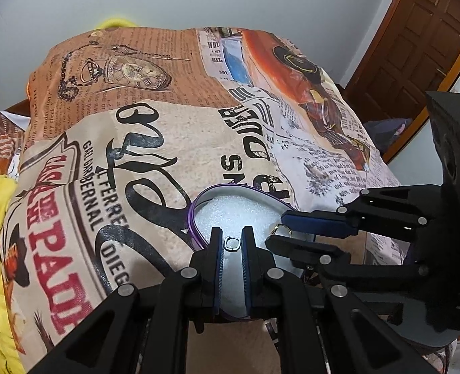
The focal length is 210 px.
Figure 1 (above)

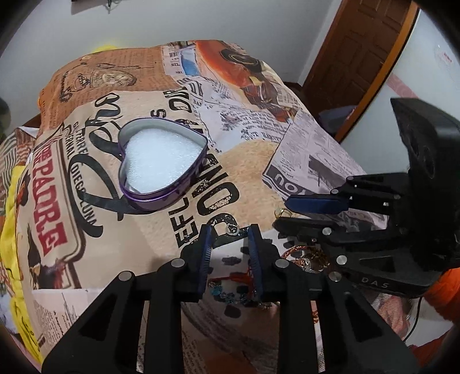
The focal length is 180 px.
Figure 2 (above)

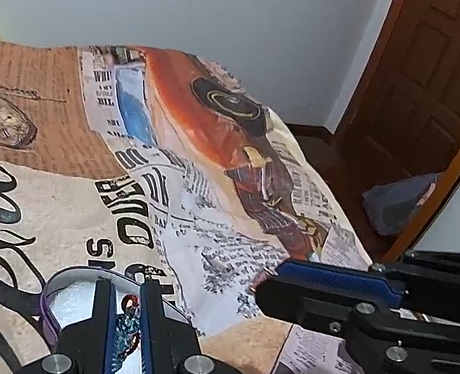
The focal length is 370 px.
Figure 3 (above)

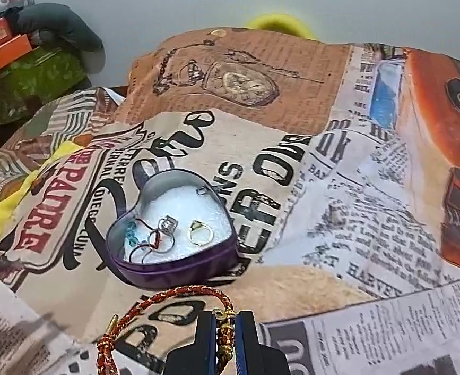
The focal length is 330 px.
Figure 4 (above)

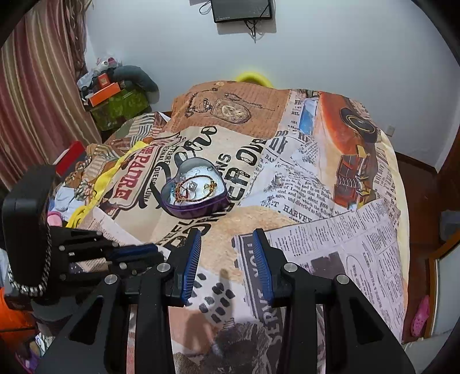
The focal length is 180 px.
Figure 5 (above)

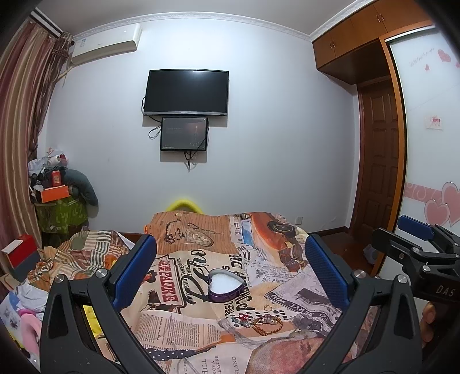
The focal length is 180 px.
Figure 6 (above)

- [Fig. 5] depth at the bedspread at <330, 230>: 227 mm
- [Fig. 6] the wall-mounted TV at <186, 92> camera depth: 1345 mm
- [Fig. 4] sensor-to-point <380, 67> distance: 583 mm
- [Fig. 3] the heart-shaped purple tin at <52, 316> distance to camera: 205 mm
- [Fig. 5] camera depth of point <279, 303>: 65 mm
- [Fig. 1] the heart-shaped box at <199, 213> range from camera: 158 mm
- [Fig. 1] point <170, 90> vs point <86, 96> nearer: point <86, 96>
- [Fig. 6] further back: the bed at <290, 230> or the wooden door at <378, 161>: the wooden door
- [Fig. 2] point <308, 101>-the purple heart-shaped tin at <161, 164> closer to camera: the purple heart-shaped tin at <161, 164>
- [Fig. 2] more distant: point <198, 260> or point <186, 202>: point <186, 202>
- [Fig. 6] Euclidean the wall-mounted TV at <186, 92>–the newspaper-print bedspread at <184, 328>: 1559 mm
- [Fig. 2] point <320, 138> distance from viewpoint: 337 mm
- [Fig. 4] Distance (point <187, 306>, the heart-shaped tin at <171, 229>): 72 mm
